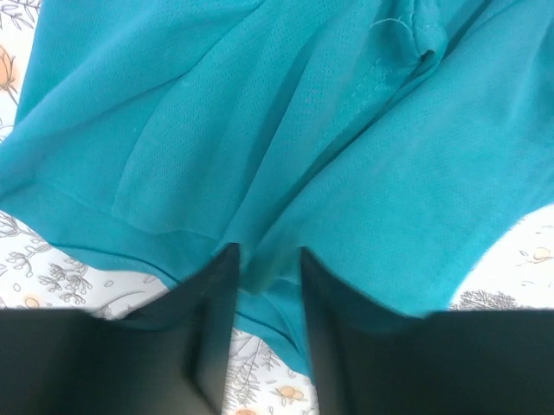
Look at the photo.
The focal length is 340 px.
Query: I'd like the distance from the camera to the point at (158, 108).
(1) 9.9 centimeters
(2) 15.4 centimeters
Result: (2)
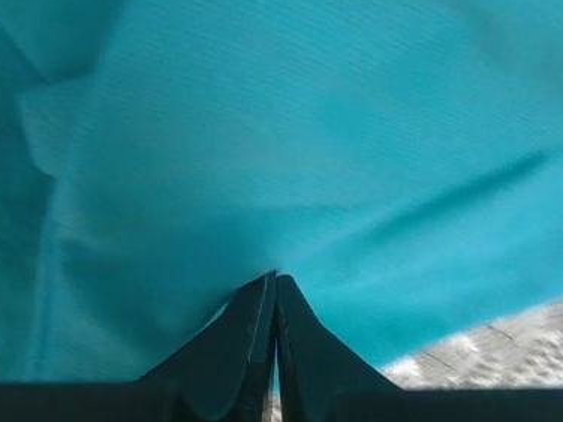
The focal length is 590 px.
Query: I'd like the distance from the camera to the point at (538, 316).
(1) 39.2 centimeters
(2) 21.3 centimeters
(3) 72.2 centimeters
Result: (2)
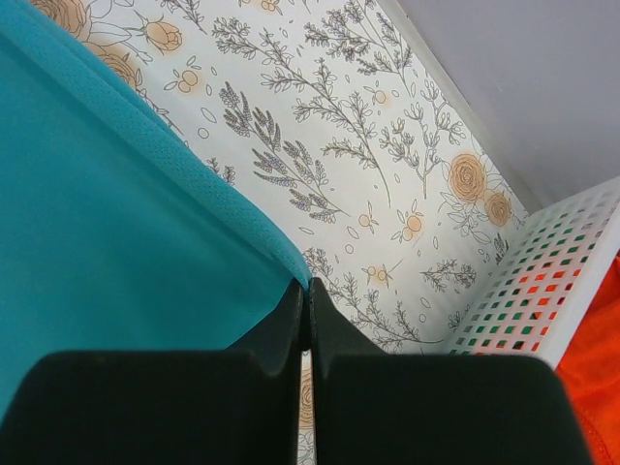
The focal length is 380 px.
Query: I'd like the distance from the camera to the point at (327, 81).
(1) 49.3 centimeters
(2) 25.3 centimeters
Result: (2)
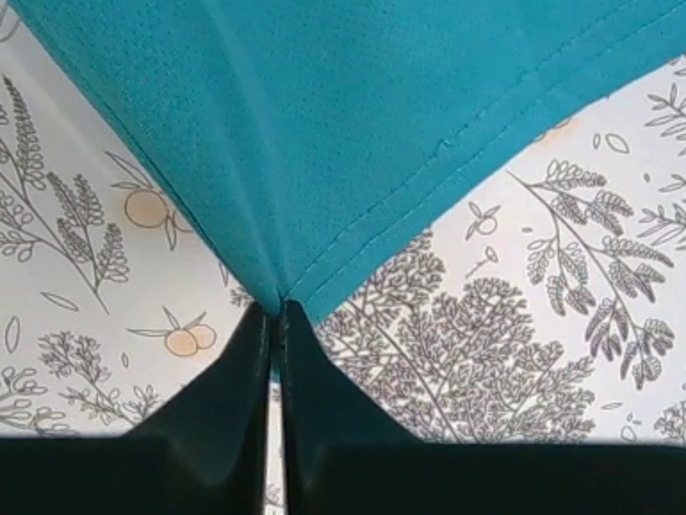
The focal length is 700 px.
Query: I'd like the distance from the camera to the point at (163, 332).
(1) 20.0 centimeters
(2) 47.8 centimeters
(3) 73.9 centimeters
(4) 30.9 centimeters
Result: (1)
